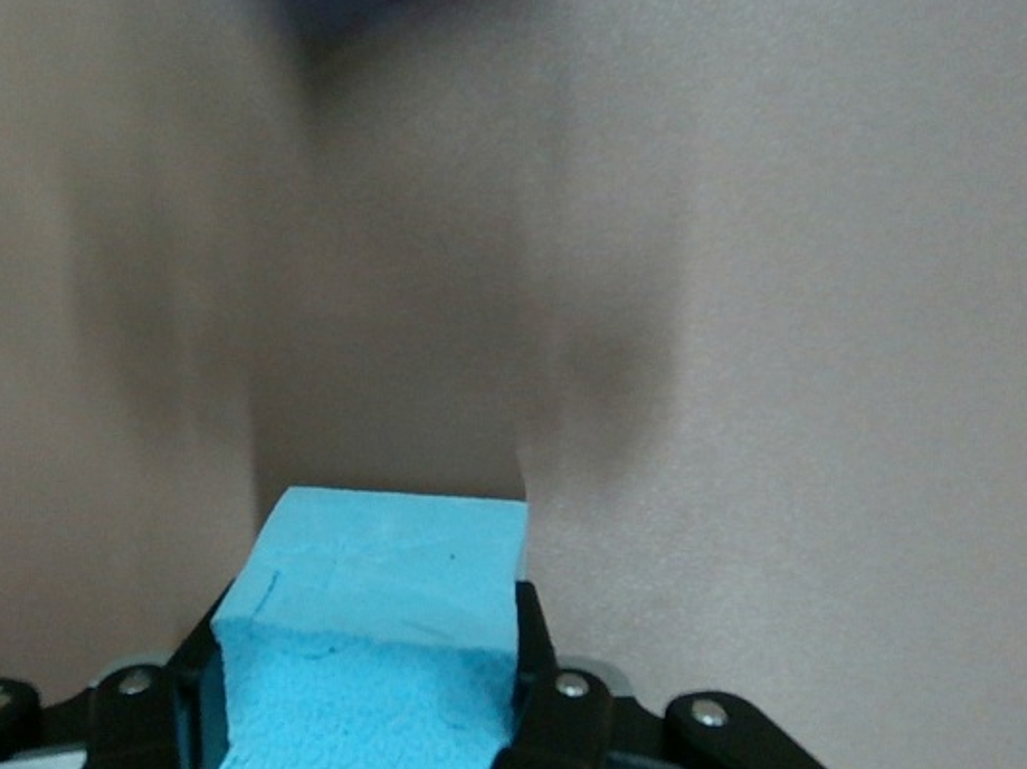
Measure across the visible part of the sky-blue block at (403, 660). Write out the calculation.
True span: about 5.0 cm
Edge pixels: (224, 649), (514, 667)
Span in the image = sqrt((514 - 224)^2 + (667 - 649)^2) = 291 px
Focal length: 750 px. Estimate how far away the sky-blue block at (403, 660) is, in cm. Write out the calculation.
Distance from the camera = focal length * true span / span in the image = 750 * 5.0 / 291 = 12.9 cm
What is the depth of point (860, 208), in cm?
15.9
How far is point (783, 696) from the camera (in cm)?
17.9
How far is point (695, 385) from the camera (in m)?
0.170
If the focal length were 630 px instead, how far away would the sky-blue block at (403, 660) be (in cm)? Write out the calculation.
Distance from the camera = focal length * true span / span in the image = 630 * 5.0 / 291 = 10.8 cm
